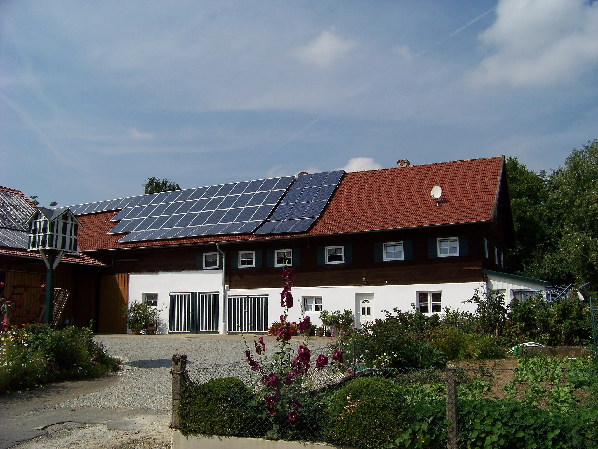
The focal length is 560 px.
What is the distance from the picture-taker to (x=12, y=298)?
21500mm

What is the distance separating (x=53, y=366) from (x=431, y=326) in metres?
9.57

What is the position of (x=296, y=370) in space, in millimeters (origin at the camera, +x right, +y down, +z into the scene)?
(-34, 1805, 6938)

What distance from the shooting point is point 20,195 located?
27.7 meters

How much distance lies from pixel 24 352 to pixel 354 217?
15.5m

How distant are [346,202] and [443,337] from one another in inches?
524

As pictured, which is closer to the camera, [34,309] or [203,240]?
[34,309]

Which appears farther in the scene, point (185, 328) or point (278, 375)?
point (185, 328)

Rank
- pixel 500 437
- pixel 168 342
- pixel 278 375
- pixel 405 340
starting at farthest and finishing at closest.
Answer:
1. pixel 168 342
2. pixel 405 340
3. pixel 278 375
4. pixel 500 437

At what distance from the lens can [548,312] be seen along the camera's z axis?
49.2 ft

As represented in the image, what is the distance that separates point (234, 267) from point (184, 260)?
274cm

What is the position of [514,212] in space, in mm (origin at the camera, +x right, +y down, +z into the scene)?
(15749, -886, 40906)

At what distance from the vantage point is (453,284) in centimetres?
2177

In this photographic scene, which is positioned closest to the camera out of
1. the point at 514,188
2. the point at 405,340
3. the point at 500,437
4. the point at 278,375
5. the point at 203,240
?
the point at 500,437

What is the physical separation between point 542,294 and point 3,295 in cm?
1944

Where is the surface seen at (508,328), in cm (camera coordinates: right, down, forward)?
(582, 287, 1553)

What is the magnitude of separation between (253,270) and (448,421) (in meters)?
19.9

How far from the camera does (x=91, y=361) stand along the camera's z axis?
42.5ft

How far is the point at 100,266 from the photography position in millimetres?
28531

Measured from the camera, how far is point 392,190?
25625mm

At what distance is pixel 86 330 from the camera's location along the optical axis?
547 inches

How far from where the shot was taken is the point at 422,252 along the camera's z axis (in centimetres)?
2253

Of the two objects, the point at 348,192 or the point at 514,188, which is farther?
the point at 514,188
